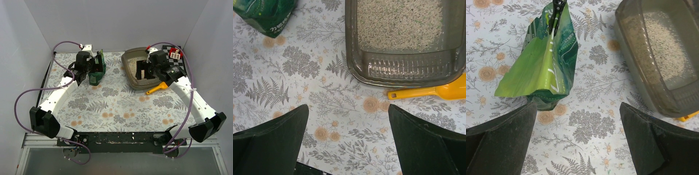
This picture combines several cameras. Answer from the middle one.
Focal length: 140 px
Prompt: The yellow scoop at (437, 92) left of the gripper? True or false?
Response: False.

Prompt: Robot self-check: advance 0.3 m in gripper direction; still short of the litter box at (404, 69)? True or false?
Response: False.

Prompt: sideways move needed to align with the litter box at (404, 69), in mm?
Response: 119 mm right, roughly.

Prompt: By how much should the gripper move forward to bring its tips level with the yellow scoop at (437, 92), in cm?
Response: Still 12.5 cm.

